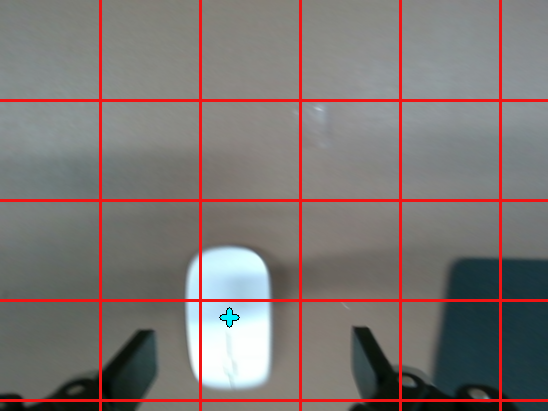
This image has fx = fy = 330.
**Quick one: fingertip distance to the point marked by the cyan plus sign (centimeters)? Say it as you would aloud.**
Nine centimetres.

